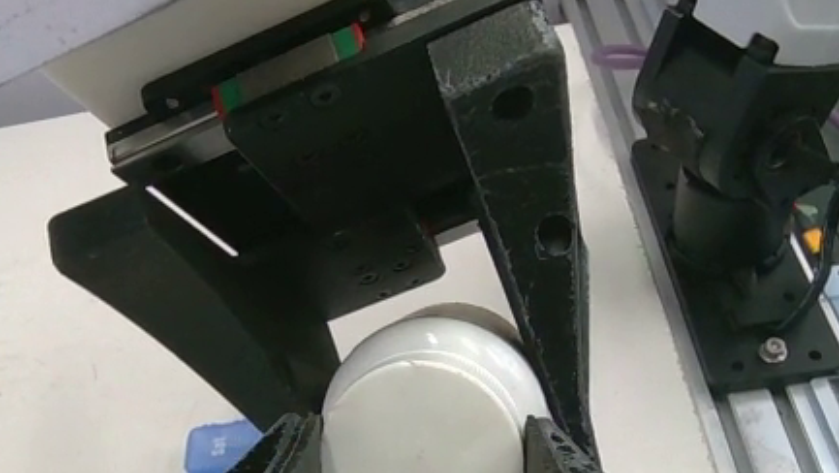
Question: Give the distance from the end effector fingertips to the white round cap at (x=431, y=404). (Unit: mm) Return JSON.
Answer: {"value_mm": 13}

